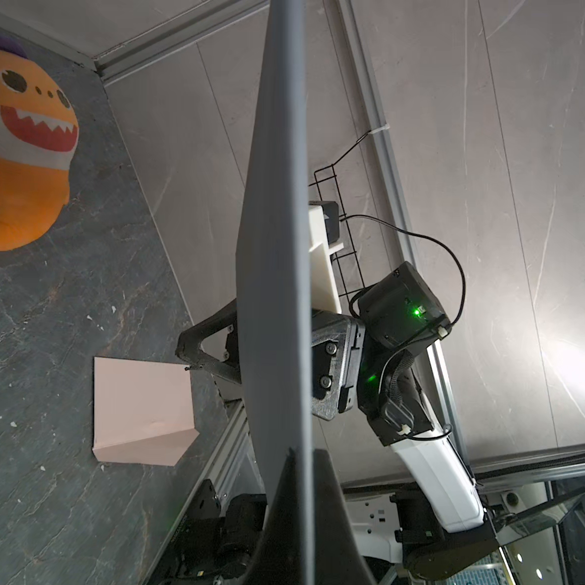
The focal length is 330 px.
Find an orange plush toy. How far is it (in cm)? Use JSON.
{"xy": [15, 115], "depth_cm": 35.6}
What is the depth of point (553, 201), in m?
0.631
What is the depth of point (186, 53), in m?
0.671
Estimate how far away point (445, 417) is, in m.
0.744
